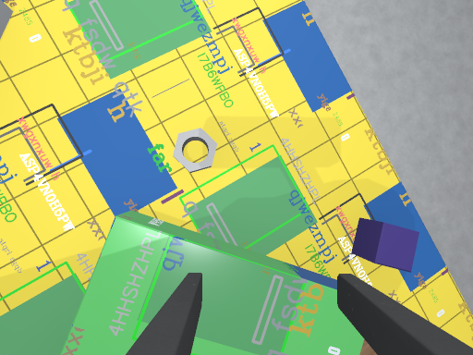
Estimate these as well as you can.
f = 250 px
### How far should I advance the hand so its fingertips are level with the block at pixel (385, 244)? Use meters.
In the pointing direction, the distance still to close between the jaws and the block at pixel (385, 244) is 0.04m.

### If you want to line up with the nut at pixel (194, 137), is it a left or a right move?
To bring the tool in line with the nut at pixel (194, 137), nudge it left.

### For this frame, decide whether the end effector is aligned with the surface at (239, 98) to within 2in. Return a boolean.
false

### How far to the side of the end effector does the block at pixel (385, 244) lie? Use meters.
I need to move sideways to line up with the block at pixel (385, 244), and the move is 0.08m to the right.

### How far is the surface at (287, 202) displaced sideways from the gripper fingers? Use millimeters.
To be in line with the surface at (287, 202), the fingertips should slide 23mm to the right.

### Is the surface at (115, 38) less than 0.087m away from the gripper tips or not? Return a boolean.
false

